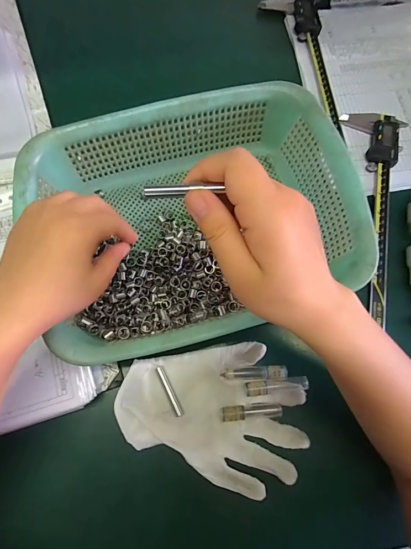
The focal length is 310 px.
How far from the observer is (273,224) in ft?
0.515

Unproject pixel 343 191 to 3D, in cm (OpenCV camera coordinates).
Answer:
(13.0, -7.8, 29.4)

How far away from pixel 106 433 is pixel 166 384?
9.5 centimetres

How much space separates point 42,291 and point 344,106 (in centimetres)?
41.4

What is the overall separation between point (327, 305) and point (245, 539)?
0.266 m

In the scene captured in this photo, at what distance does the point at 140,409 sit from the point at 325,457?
184 mm

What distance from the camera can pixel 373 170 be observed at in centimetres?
37.6

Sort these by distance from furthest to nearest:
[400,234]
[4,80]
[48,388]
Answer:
[4,80] > [400,234] > [48,388]

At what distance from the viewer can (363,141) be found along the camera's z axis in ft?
1.280

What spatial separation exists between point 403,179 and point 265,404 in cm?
31.0

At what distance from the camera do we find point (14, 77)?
40.5cm

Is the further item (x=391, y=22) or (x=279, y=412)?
(x=391, y=22)

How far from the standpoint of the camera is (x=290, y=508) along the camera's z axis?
11.82 inches

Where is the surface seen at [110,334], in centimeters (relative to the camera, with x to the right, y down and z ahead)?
(-8.5, 5.4, 28.1)

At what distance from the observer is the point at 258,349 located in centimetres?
31.3

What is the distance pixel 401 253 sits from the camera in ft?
1.145

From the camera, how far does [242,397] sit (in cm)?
30.8

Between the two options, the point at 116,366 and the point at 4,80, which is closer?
the point at 116,366

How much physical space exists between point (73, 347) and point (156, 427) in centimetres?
11.2

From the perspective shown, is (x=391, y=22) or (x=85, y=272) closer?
(x=85, y=272)

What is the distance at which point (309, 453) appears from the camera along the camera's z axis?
12.27 inches

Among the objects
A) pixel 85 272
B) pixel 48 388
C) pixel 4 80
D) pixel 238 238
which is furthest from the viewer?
pixel 4 80

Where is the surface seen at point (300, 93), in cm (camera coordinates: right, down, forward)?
(9.2, -17.5, 30.3)
